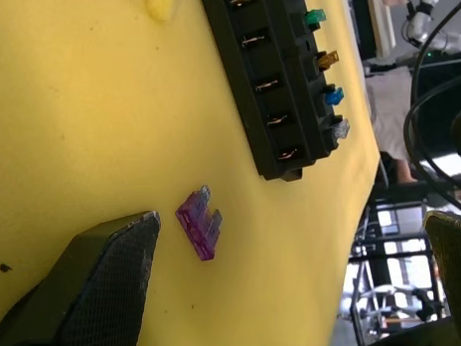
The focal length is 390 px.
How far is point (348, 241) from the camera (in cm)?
31.0
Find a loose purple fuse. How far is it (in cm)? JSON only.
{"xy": [201, 224], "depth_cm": 11.8}
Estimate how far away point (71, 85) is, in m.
0.09
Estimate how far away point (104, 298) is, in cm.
7.0
